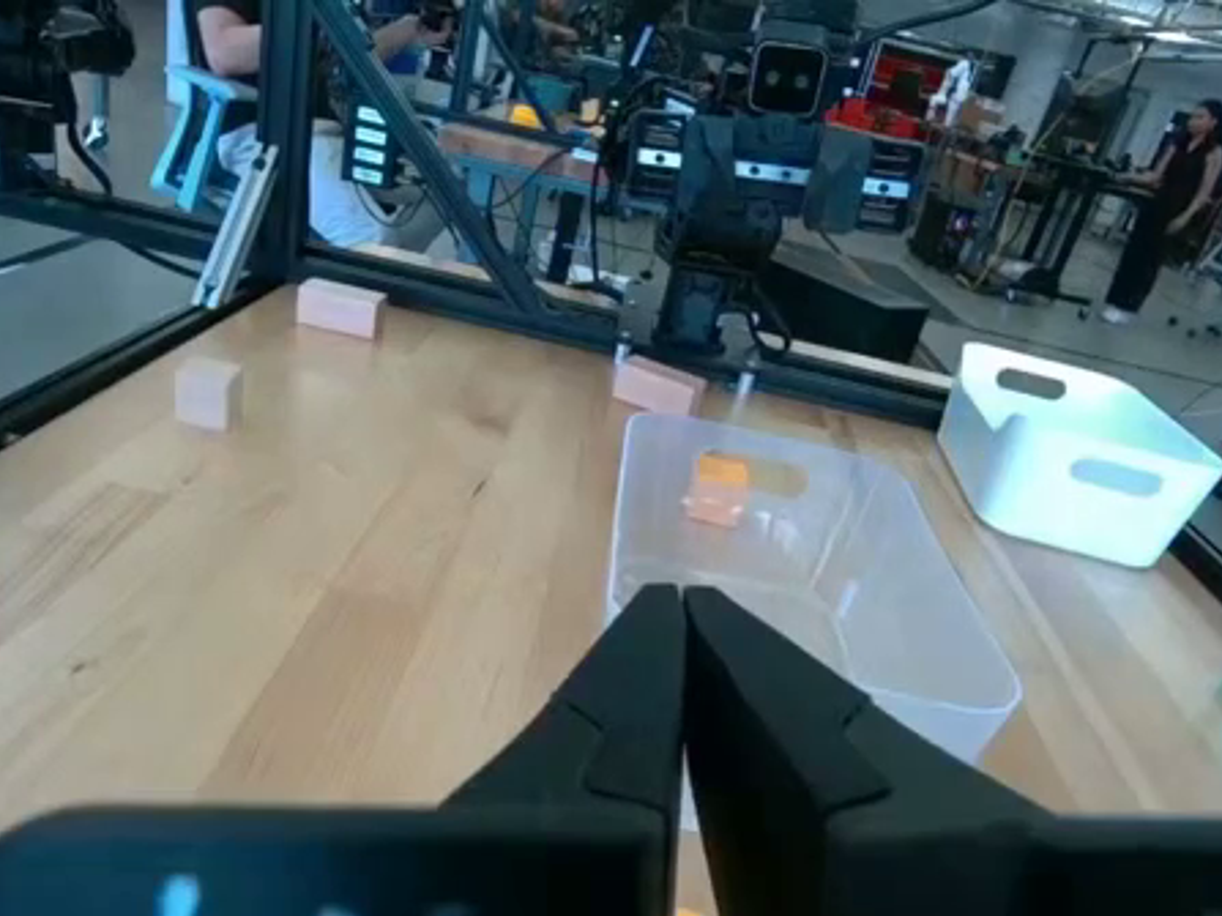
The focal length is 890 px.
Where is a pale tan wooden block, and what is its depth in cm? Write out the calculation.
Location: (654, 386)
Endpoints: (615, 373), (698, 401)
Apparent span = √((698 - 615)² + (401 - 373)²) = 88 px
Real span ≈ 6.6 cm
Distance from the camera = focal length × real span / apparent span = 890 × 6.6 / 88 = 66.8 cm
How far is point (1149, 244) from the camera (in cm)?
405.4
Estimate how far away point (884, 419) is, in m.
0.769
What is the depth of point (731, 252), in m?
0.724
